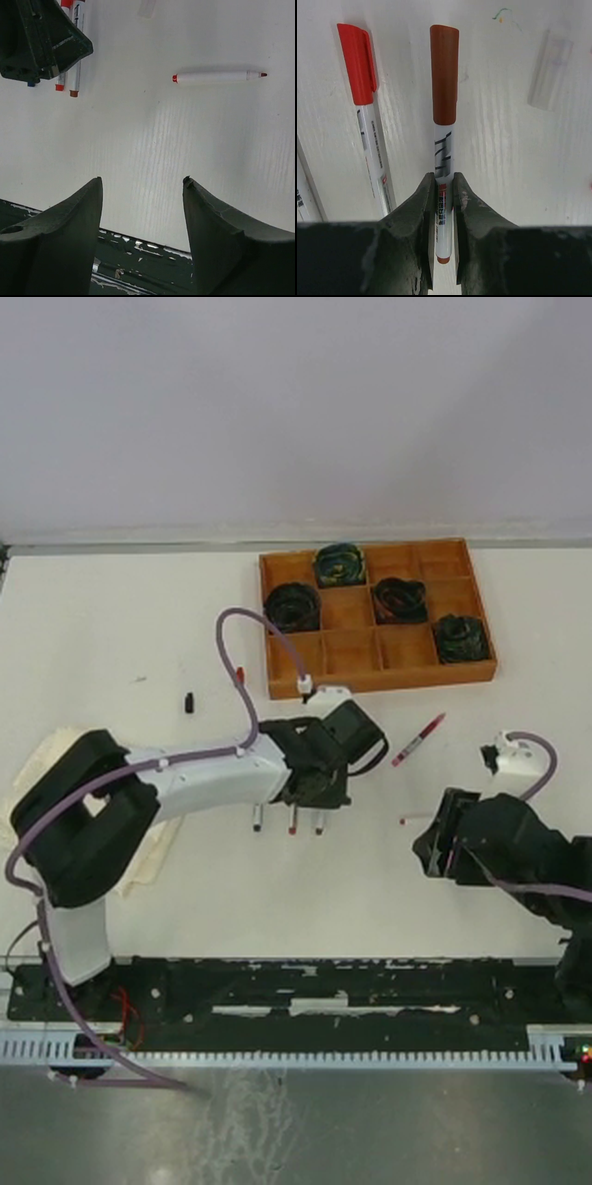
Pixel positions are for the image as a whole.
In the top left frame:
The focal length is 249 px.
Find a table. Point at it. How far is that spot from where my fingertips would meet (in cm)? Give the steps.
Where the fingertips would meet: at (142, 181), depth: about 14.9 cm
Table: at (259, 158), depth: about 23.5 cm
Ahead = object depth - fingertip depth = 23.5 - 14.9 = 8.6 cm
Right of the fingertips: about 11.1 cm
Down from the fingertips: about -1.1 cm
Straight-line distance = sqrt(ahead^2 + right^2 + down^2) = sqrt(8.6^2 + 11.1^2 + (-1.1)^2) = 14.1 cm
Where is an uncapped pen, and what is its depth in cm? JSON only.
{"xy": [218, 77], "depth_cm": 24.0}
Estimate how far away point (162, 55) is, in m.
0.263
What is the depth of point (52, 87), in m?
0.323
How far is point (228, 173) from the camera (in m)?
0.248
